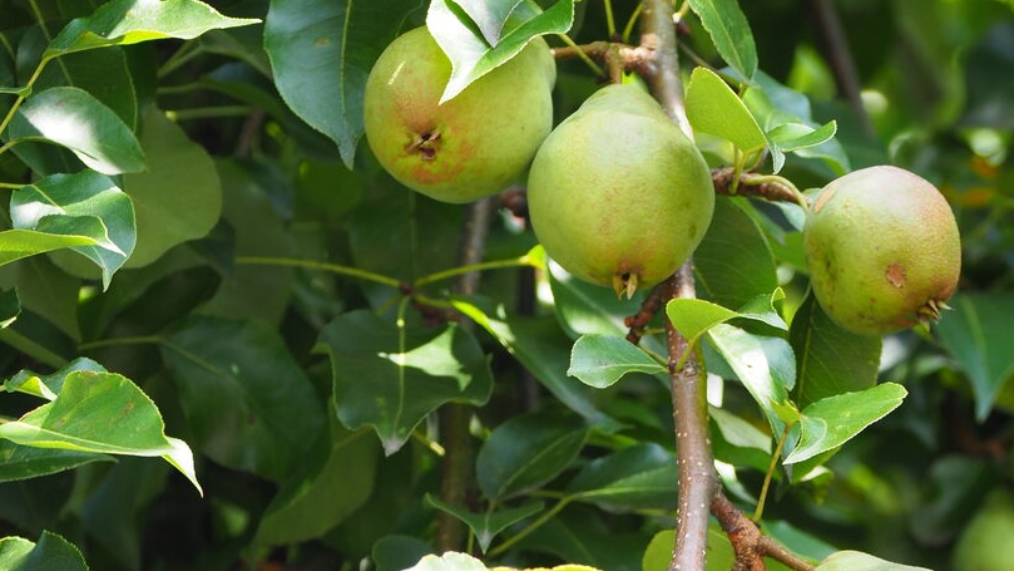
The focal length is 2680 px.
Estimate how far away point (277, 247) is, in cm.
117.2
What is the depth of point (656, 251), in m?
0.876
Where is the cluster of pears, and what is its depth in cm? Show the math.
Location: (639, 185)
Opposite edges: (364, 101), (955, 281)
Size in pixels = sqrt((955 - 364)^2 + (281 - 101)^2) = 618 px
Real size ≈ 20.3 cm
Distance from the camera = focal length * real size / size in pixels = 2680 * 20.3 / 618 = 88.0 cm
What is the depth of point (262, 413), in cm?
108.9
